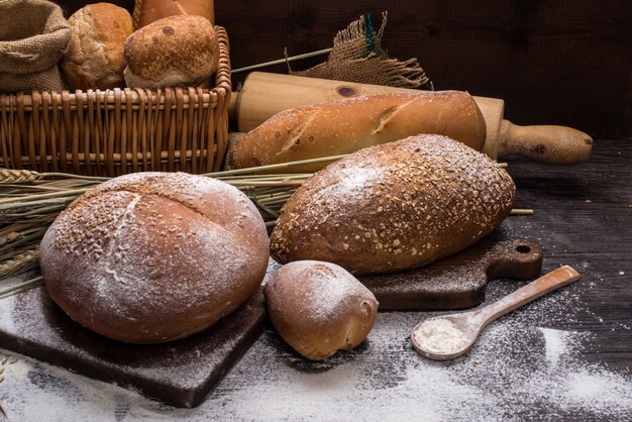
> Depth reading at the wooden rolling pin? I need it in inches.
46.7
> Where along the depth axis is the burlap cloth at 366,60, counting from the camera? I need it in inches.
47.9
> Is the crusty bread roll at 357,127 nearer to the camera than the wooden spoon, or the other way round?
wooden spoon
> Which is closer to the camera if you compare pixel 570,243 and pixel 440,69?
pixel 570,243
